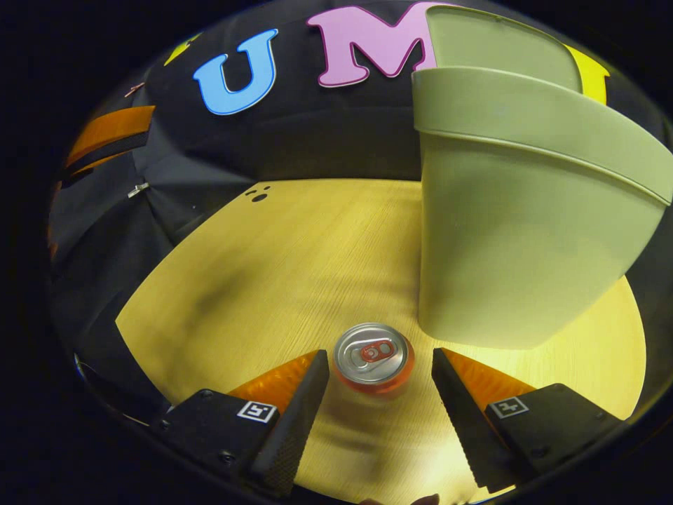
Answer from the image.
1. The spot at (357,126) is how far from the camera in centimetres? Return JSON.
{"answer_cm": 46.6}
2. I'm trying to figure out if the spot at (251,361) or the spot at (332,162) is closer to the camera. Which? Return JSON.
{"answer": "spot at (251,361)"}
3. the depth at the spot at (267,398) in centimetres? Return JSON.
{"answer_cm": 8.1}
4. depth check: the spot at (332,176) beyond the spot at (408,154)? Return JSON.
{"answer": true}
